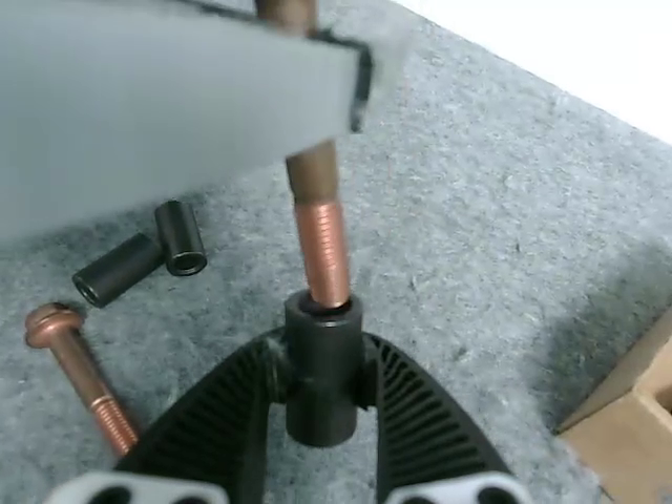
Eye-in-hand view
Question: Tell me the distance between the camera and the black sleeve at (320, 392). Answer in cm. Round it. Use a full sentence.
Answer: The estimated depth of the black sleeve at (320, 392) from the camera is 10 centimetres.

Question: Estimate the camera's range to the surface at (476, 383). Answer in cm. Round it. Use a full sentence.
Answer: The range from the camera to the surface at (476, 383) is 21 centimetres.

Question: camera to the surface at (404, 120) distance pls
Answer in cm. Round it. Use a full sentence.
Answer: From the lens, the surface at (404, 120) is about 33 centimetres away.

Question: depth of the surface at (527, 242)
Answer in cm. Round it. Use a full sentence.
Answer: From the lens, the surface at (527, 242) is about 28 centimetres away.

Question: Tell me the distance from the viewpoint to the surface at (95, 456). Answer in cm. Round it. Use a full sentence.
Answer: The distance between the camera and the surface at (95, 456) comes out to 17 centimetres.

Question: Between the loose bolt at (79, 379) and the black sleeve at (320, 392), how far is it (cm)? Round it. Use a full sentence.
Answer: The loose bolt at (79, 379) lies at a distance from the black sleeve at (320, 392) of about 12 centimetres.

Question: Tell me which of the loose bolt at (79, 379) and the surface at (229, 298) sits nearer to the lens. Use a full sentence.
Answer: Between the loose bolt at (79, 379) and the surface at (229, 298), the one closer to the camera is the loose bolt at (79, 379).

Question: From the camera, how far is the surface at (534, 23) (cm)? Round it. Use a full sentence.
Answer: The surface at (534, 23) appears at a camera distance of 40 centimetres.

